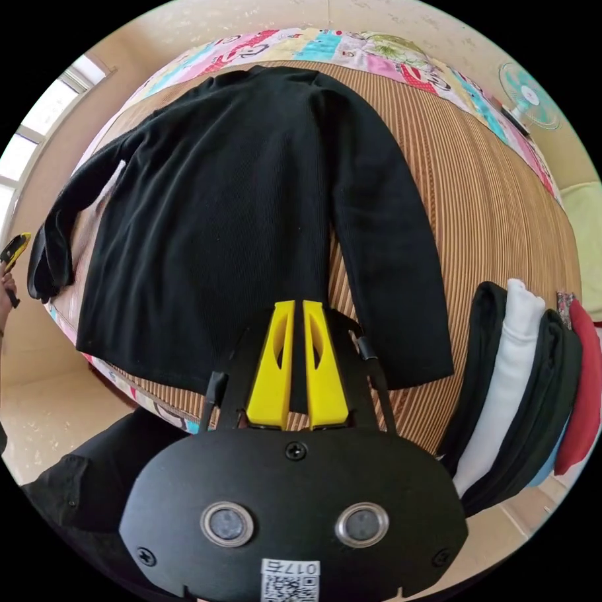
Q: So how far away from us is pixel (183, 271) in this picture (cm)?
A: Roughly 17.2 centimeters.
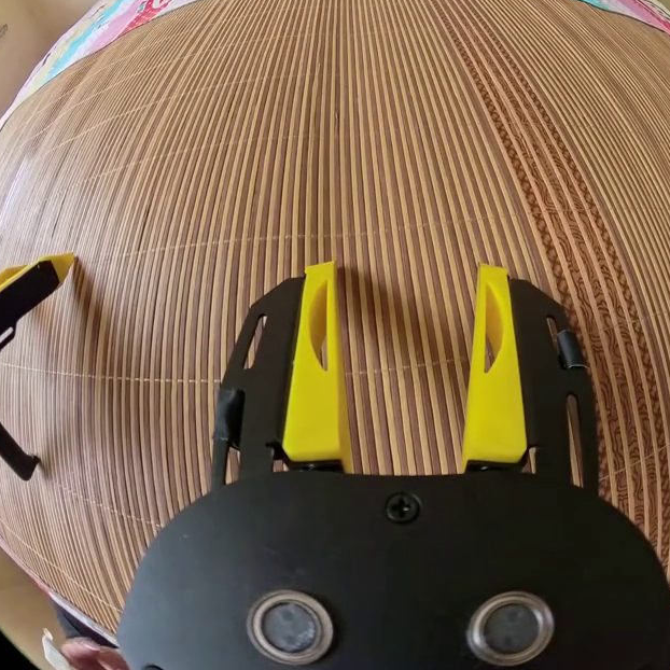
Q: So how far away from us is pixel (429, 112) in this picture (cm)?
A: Roughly 16.6 centimeters.
